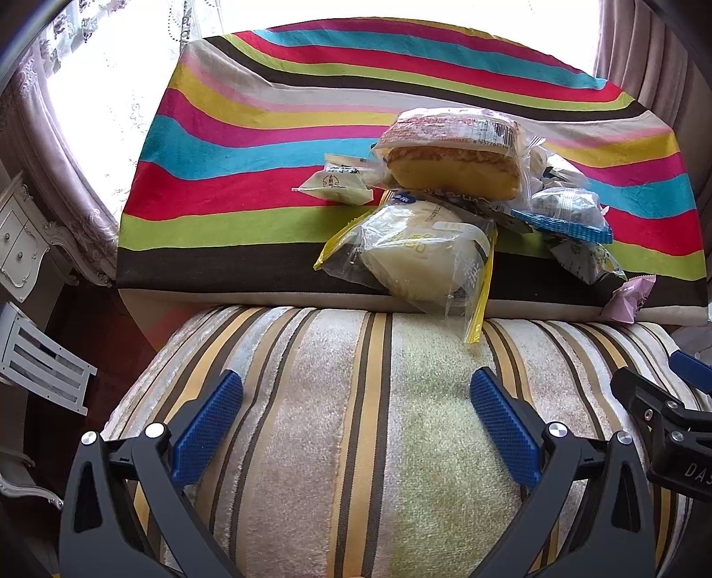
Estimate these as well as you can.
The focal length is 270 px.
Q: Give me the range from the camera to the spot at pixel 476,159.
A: Around 0.143 m
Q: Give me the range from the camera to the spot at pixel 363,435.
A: Around 0.088 m
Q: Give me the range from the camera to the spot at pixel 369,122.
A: Around 0.320 m
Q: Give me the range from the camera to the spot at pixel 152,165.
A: Around 0.232 m
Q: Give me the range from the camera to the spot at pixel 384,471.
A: Around 0.077 m
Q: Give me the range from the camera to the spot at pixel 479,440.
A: Around 0.082 m
